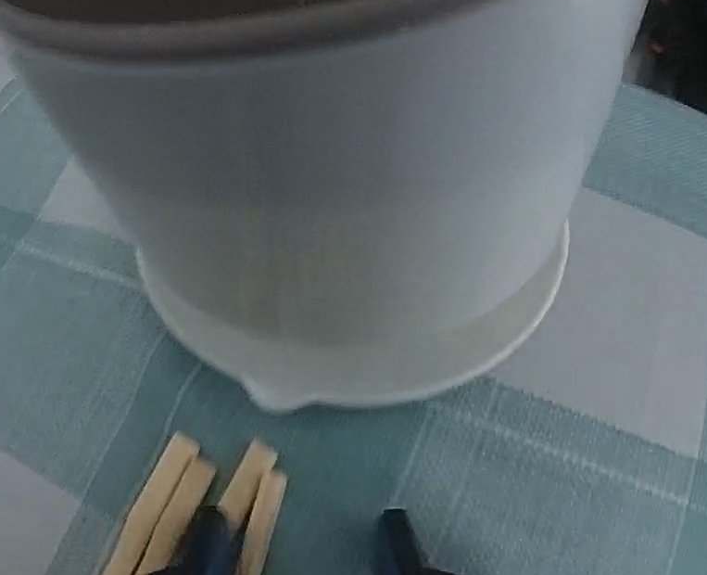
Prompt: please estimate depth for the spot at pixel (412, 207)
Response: 3.0in

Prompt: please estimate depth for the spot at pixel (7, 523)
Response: 4.7in

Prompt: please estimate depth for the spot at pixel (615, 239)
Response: 6.3in

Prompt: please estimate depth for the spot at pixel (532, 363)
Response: 5.5in

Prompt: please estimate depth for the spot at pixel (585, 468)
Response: 5.0in

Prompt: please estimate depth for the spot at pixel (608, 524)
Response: 4.7in

